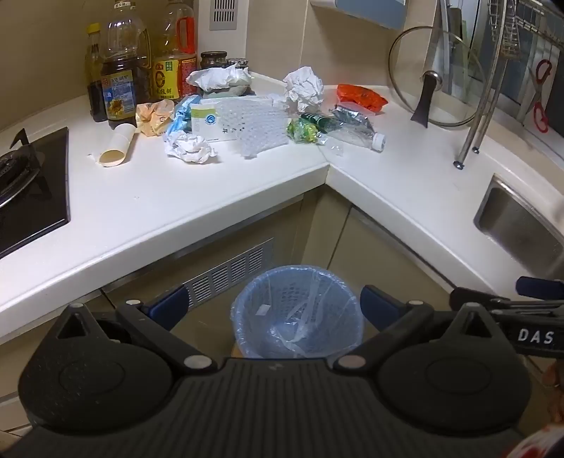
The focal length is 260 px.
**Question:** Can you tell how far the lined bin at [296, 314] is from the camera?
**Answer:** around 0.605 m

**Question:** From the camera's viewpoint, is the spot at [267, 59] closer in than the spot at [164, 278]? Write 1 for yes and 0 for no.
**Answer:** 0

**Question:** Which of the spot at [441, 186] and the spot at [478, 142] is the camera farther from?
**Answer:** the spot at [478, 142]

**Question:** Find the distance between the spot at [205, 137] and the camera.
**Answer:** around 0.404 m

